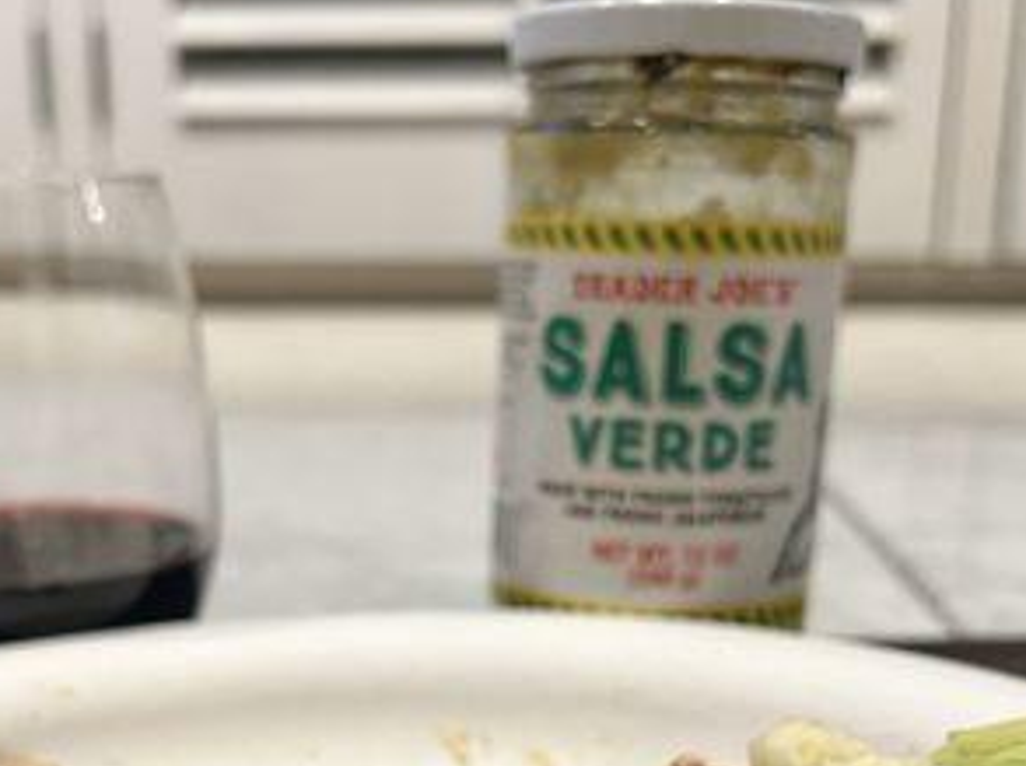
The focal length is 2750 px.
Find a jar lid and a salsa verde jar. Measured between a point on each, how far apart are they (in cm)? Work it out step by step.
Jar lid: pixel (691, 29), depth ≈ 55.0 cm
Salsa verde jar: pixel (670, 302), depth ≈ 57.0 cm
Difference in the image plane ≈ 5.2 cm
Depth difference = 57.0 − 55.0 = 2.0 cm
Total distance = √(difference in the image plane² + depth difference²) = √(5.2² + 2.0²) = 5.6 cm
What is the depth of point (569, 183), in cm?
57.6
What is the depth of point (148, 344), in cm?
61.3
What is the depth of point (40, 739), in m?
0.547
